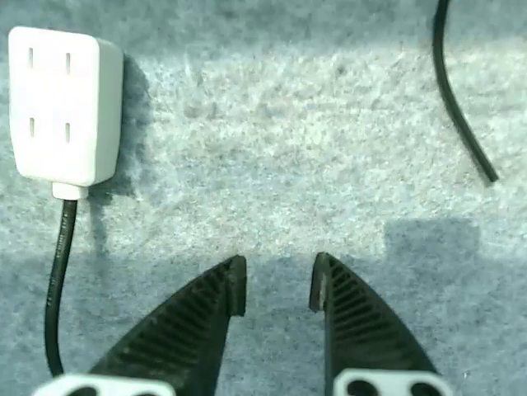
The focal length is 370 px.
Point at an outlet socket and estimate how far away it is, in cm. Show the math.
Position in the image: (64, 103)
Endpoints: (65, 32), (65, 183)
Size in the image = 183 − 32 = 151 px
Actual size ≈ 4.8 cm
Distance from the camera = focal length × actual size ÷ size in the image = 370 × 4.8 ÷ 151 = 11.8 cm
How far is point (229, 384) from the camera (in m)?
0.174
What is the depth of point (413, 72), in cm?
13.3
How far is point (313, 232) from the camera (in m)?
0.150
